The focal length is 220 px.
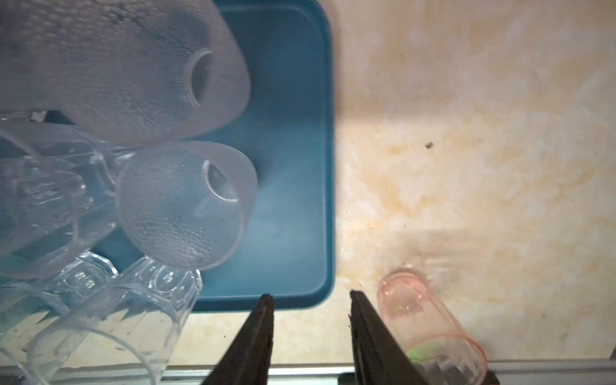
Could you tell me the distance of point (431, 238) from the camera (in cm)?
22.5

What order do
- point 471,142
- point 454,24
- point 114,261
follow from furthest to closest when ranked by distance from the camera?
point 114,261 > point 471,142 > point 454,24

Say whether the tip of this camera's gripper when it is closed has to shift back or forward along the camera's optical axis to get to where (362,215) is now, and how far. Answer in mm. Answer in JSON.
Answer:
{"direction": "forward", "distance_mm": 124}

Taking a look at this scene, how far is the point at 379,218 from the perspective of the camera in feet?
0.720

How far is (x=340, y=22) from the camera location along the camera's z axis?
0.175 meters

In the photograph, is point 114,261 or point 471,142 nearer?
point 471,142

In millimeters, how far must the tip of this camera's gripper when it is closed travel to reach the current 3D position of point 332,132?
136

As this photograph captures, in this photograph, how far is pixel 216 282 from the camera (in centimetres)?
23.8

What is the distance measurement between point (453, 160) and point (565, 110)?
10.1cm

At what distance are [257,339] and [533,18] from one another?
0.284 m

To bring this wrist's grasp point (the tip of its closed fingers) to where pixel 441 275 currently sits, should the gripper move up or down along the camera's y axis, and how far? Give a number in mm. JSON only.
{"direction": "down", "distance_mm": 37}

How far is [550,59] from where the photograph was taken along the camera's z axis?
0.595 ft

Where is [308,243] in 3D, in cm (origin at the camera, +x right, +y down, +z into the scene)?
(-0.1, 5.1, 22.4)

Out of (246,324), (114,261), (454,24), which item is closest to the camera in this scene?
(246,324)

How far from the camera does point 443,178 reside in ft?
0.684

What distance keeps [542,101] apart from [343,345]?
30.9 cm

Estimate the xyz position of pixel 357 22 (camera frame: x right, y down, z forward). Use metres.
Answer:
(0.039, -0.127, 0.175)

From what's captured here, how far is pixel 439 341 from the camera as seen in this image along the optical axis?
0.205m

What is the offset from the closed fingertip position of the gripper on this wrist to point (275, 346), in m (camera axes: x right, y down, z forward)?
(-0.042, 0.128, 0.169)

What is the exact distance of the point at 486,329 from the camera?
25.6 centimetres

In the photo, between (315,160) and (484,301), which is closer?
(315,160)

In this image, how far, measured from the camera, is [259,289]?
0.240 meters

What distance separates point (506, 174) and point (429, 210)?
0.077 m

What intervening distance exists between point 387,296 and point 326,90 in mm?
206

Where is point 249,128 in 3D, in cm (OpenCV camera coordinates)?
(-5.4, -5.2, 19.4)

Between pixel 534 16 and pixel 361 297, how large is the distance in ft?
0.820

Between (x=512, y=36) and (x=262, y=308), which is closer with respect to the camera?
(x=262, y=308)
